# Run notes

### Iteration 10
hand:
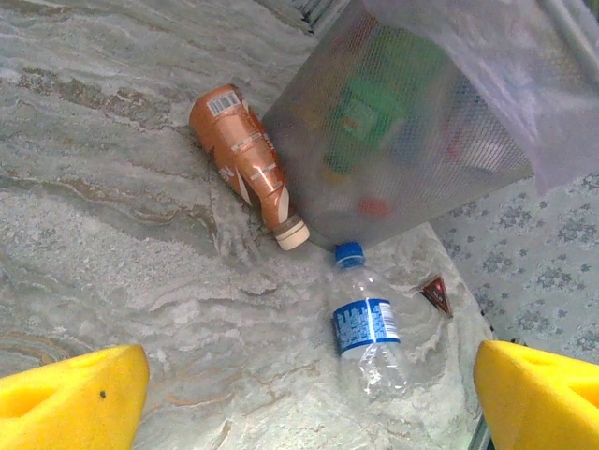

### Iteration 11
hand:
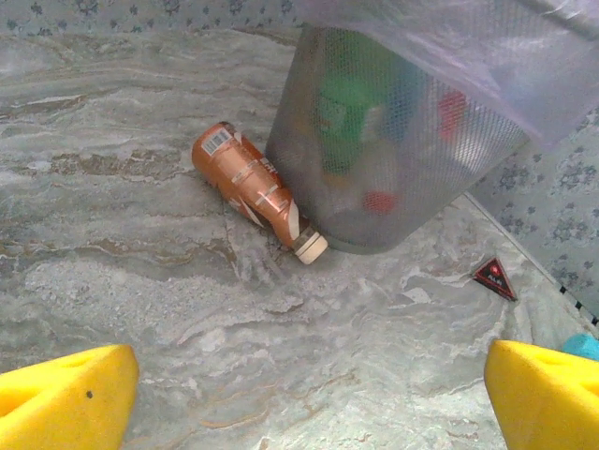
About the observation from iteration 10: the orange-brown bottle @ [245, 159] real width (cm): 5.4
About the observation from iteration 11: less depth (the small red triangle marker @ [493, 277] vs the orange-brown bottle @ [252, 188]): orange-brown bottle
